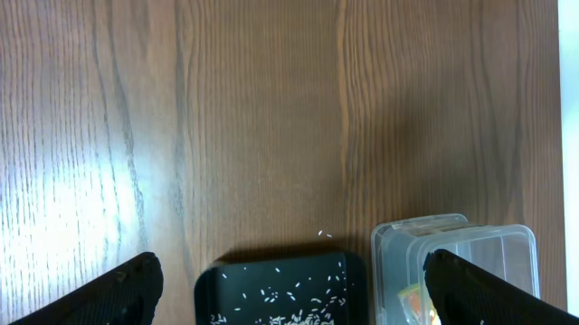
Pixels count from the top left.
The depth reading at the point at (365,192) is 378 mm.
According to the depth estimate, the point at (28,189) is 302 mm from the camera.
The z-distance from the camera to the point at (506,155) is 421 mm.
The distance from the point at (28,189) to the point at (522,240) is 522 mm.
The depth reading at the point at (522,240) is 309 mm.
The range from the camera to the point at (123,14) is 320 mm.
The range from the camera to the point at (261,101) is 350 mm.
